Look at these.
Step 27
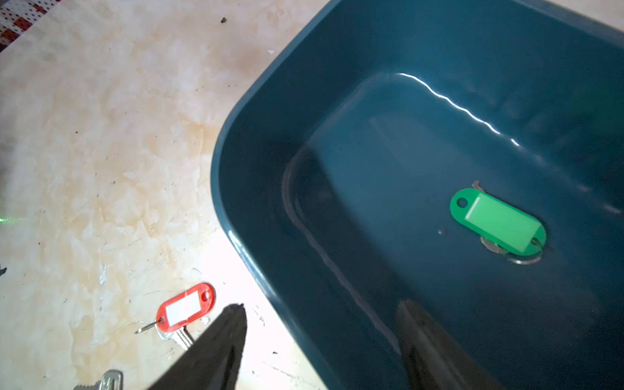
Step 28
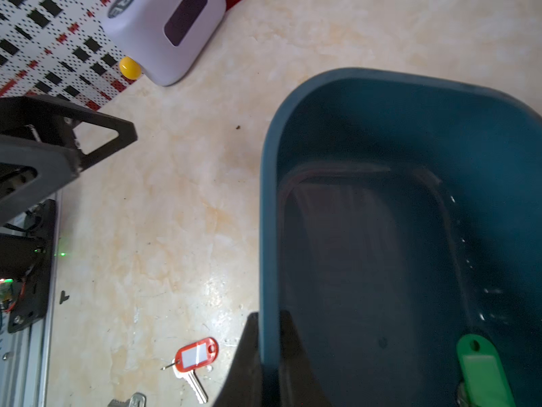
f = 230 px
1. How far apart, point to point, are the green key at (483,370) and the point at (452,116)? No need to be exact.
5 inches.
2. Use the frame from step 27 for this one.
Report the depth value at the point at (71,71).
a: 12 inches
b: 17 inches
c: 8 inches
a
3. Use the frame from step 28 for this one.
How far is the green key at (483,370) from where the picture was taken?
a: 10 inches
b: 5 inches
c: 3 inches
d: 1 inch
b
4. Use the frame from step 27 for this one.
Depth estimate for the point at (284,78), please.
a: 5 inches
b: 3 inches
a
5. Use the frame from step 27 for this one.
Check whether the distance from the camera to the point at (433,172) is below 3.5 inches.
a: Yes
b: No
b
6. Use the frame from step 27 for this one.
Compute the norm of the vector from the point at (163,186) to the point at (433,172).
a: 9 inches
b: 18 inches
a
